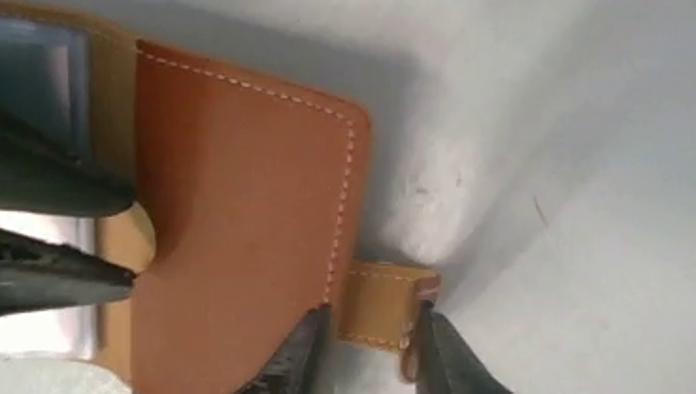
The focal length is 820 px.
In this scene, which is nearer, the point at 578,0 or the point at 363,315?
the point at 578,0

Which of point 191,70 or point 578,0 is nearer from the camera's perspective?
point 578,0

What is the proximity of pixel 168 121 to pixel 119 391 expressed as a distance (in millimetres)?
96

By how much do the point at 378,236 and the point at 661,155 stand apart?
2.60 inches

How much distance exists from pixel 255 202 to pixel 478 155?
0.171 ft

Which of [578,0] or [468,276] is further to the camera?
[468,276]

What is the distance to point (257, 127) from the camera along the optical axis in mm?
182

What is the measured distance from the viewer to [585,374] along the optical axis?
0.190 meters

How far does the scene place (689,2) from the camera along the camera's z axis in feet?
0.495

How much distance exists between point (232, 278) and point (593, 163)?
0.089 meters

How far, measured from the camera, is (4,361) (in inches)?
10.01

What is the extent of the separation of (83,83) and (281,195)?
5.2 cm

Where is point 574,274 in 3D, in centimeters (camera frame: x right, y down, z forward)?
(5.1, 1.8, 18.1)

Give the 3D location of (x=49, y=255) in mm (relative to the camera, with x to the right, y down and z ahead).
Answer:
(-62, 12, 171)

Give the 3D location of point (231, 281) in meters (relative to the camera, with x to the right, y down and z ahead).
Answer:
(-0.028, 0.021, 0.200)

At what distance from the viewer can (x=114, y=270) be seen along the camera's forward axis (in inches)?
7.34

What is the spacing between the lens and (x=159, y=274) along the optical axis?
0.686ft

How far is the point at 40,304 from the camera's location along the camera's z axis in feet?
0.604

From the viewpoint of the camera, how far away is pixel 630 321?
0.181 metres

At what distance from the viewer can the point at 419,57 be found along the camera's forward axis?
0.172 metres
